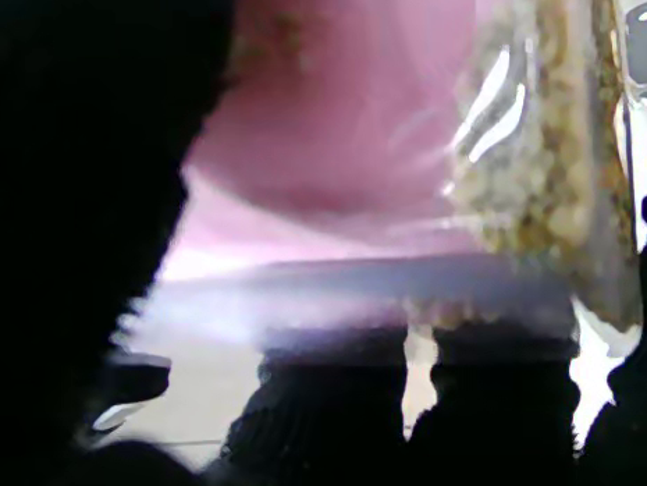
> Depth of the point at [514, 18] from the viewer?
7.5 centimetres
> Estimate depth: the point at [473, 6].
7.7 centimetres
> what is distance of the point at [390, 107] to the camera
7.9 centimetres
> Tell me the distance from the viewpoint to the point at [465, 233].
7.3 centimetres
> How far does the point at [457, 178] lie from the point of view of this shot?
7.5 centimetres
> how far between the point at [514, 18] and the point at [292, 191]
2.9 centimetres
